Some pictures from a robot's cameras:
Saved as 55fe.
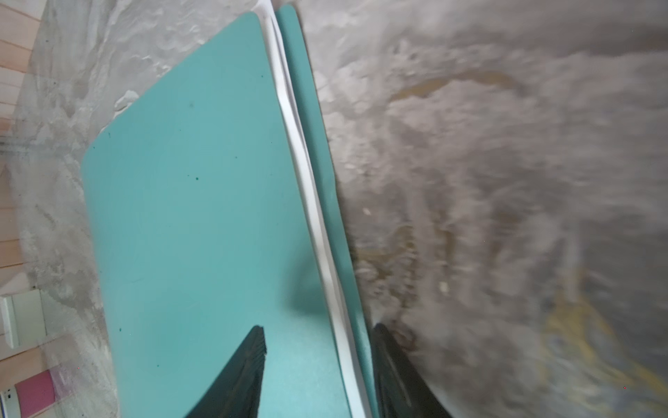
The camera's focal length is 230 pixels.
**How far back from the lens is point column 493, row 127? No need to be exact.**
about 72 millimetres

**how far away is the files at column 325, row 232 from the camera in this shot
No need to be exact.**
about 102 millimetres

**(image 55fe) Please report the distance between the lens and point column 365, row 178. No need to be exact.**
about 94 millimetres

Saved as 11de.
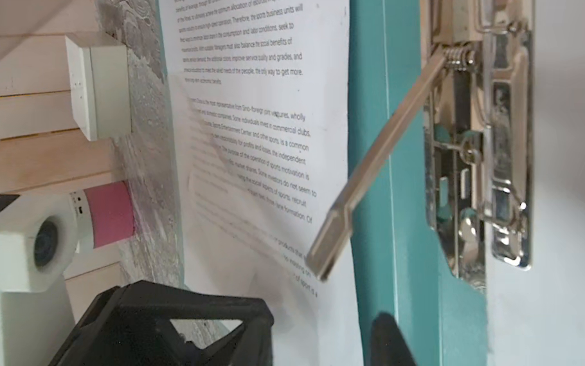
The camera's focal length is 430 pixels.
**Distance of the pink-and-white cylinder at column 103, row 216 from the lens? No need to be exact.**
about 482 millimetres

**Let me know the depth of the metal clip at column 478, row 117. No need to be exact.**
about 115 millimetres

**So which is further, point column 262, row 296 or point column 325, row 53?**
point column 262, row 296

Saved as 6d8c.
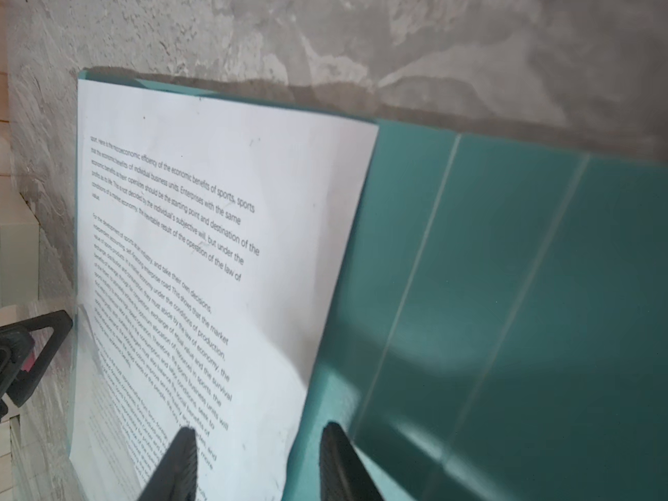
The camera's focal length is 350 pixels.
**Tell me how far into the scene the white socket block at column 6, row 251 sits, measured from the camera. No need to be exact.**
about 262 millimetres

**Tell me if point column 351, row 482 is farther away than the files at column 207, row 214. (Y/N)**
N

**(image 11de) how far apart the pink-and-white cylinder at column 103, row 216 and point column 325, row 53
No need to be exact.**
about 388 millimetres

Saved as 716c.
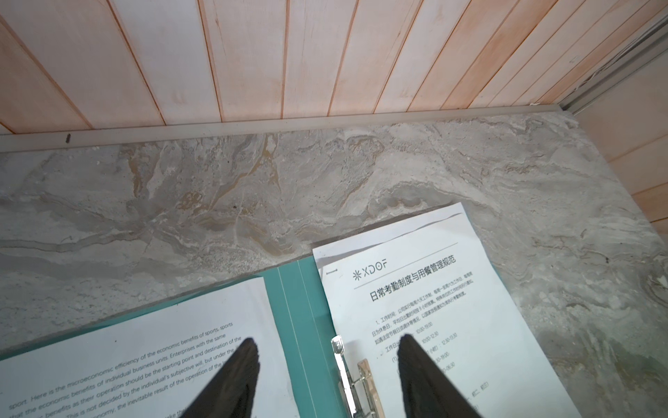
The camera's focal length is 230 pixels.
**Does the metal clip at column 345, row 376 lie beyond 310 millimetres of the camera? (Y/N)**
N

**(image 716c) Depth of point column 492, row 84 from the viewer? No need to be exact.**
about 401 millimetres

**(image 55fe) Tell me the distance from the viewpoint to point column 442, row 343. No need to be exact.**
about 84 millimetres

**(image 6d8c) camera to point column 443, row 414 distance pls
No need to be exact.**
about 89 millimetres

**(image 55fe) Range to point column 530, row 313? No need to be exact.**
about 71 millimetres

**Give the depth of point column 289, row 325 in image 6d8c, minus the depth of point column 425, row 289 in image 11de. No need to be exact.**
-44 millimetres

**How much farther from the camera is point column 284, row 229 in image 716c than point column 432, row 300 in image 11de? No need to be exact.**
95 millimetres

